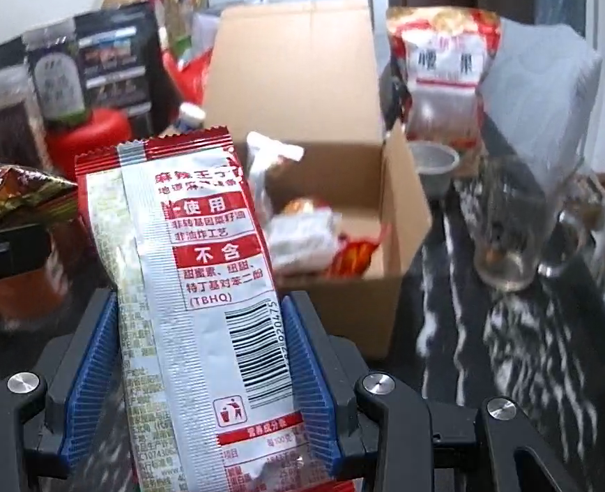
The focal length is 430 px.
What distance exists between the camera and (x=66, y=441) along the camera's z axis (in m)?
0.064

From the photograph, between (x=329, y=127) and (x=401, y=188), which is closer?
(x=401, y=188)

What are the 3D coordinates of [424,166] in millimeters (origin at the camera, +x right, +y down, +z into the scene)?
(175, -106, 584)

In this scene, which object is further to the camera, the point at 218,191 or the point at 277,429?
the point at 218,191

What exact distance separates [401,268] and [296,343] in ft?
0.699

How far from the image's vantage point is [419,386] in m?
0.323

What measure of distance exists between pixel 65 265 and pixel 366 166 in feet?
1.199

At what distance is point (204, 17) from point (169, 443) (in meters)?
0.731

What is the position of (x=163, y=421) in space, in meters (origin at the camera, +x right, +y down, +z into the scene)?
(-0.034, 0.047, 0.102)

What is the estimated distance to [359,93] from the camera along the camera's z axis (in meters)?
0.508

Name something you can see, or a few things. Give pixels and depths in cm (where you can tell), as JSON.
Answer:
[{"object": "red-and-silver snack packet", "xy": [190, 301], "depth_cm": 11.8}, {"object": "empty glass", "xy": [509, 225]}, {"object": "open cardboard box", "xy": [350, 212]}]

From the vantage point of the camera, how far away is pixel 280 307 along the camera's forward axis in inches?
4.89

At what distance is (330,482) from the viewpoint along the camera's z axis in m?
0.106

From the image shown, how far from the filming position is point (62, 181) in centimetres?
14.8

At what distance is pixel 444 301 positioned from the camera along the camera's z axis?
401mm

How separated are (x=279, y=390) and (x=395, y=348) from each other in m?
0.265

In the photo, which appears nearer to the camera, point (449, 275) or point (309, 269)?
point (309, 269)

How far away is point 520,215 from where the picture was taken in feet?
1.150
